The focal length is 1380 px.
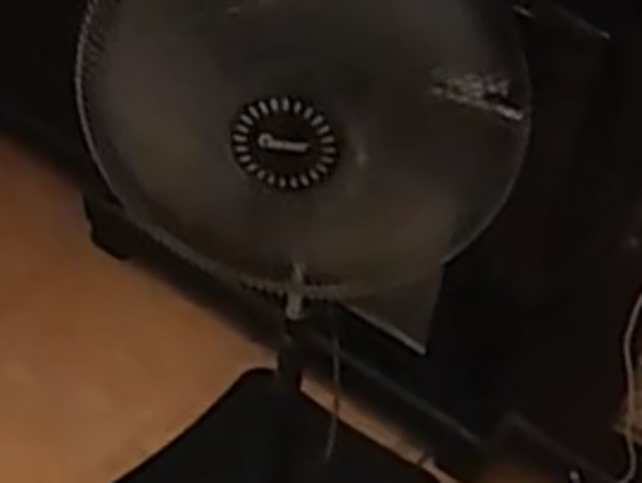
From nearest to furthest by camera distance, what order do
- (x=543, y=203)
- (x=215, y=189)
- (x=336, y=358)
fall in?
(x=215, y=189) → (x=543, y=203) → (x=336, y=358)

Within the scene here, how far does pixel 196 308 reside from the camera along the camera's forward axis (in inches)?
82.73

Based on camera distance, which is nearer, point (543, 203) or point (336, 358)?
point (543, 203)

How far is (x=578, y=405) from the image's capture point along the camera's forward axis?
1.827 metres

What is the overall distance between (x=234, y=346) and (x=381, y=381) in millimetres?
247

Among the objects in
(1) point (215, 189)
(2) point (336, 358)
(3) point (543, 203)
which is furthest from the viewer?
(2) point (336, 358)

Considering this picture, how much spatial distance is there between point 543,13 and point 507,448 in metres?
0.661

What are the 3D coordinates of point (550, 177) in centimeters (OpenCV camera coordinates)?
(27.7, -7.8, 168.2)

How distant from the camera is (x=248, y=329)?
207.9 centimetres

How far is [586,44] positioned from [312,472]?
2.392 feet

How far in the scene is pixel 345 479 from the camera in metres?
1.915

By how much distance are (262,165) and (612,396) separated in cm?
74.5

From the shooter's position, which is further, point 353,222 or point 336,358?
point 336,358

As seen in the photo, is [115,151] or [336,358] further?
[336,358]

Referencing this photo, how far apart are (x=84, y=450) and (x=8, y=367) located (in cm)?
18.8

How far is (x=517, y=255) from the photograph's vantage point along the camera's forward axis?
176.1 cm

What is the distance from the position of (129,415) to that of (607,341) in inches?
27.59

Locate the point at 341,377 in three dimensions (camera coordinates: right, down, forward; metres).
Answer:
(0.029, 0.192, 1.964)

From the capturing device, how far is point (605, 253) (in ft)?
5.511

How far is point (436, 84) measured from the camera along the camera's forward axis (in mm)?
1625

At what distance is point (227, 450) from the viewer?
1938 mm

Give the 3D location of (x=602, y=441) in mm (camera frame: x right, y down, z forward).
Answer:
(369, 262, 1822)

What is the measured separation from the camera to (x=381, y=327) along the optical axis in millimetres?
1862
